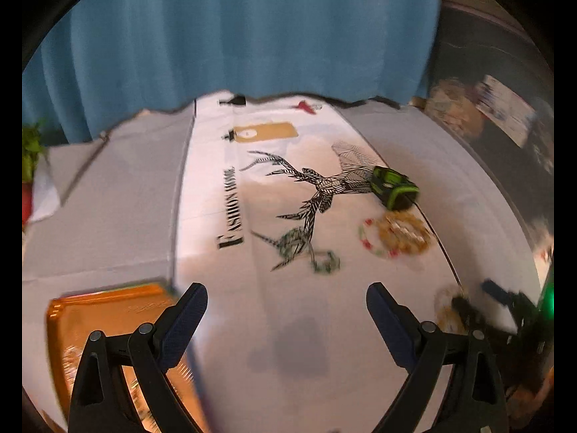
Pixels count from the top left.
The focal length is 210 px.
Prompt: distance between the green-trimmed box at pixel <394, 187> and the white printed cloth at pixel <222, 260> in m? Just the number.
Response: 0.213

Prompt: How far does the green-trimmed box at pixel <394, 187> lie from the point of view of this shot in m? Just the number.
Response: 0.220

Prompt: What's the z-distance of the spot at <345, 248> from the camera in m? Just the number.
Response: 0.210

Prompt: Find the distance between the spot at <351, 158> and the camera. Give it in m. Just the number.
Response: 0.302

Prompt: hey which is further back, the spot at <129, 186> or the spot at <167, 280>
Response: spot at <129, 186>

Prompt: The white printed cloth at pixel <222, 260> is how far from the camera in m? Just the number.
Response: 0.197

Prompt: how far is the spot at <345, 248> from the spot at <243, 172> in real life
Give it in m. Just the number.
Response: 0.167

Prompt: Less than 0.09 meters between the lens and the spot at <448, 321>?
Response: No.

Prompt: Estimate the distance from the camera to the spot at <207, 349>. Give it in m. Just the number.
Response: 0.146

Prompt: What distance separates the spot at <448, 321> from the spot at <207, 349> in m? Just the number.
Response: 0.253

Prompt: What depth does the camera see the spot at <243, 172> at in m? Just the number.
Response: 0.270

